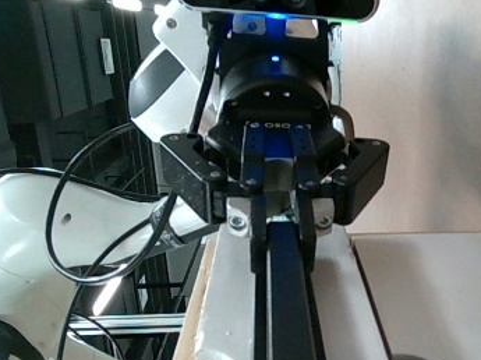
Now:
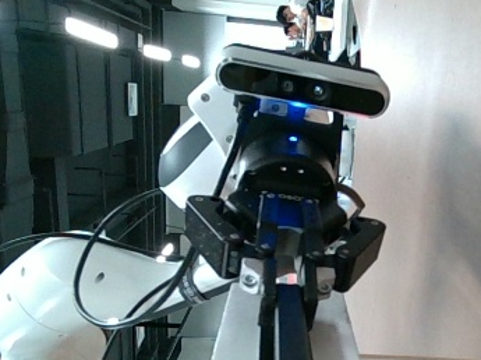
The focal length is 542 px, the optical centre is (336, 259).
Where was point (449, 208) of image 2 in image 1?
[455, 80]
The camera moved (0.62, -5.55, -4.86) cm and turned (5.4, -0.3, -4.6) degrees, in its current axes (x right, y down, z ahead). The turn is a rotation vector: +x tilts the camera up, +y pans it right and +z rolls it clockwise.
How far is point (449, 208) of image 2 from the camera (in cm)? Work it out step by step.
Same point in image 1: (455, 80)
Lens distortion: small
Without the rotation = (455, 80) rotated by (-5.4, 0.3, 4.6) degrees = (467, 145)
Disparity in y = 145 - 208 = -63 px
Pixels from centre = 145 - 259 = -114 px
Depth = (focal length × move down - pixels from centre × move ahead) / disparity = (542 × (-5.55) - (-114) × (-4.86)) / (-63) = (-3008.1 - 554.04) / (-63) = -3562.14 / (-63) = 56.5 cm
